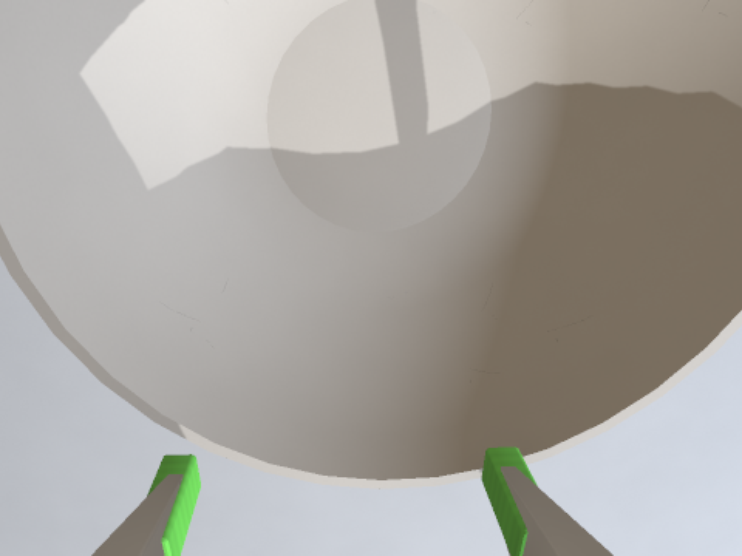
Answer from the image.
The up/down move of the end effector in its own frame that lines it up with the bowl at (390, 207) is 4.9 cm up.
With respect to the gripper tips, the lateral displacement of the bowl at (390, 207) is 1.8 cm right.
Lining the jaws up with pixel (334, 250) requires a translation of 0.1 cm left and 3.5 cm up.
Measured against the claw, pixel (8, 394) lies left.
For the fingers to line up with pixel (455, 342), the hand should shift 3.7 cm right.
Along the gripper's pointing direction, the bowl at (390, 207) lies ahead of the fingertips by 6.1 cm.
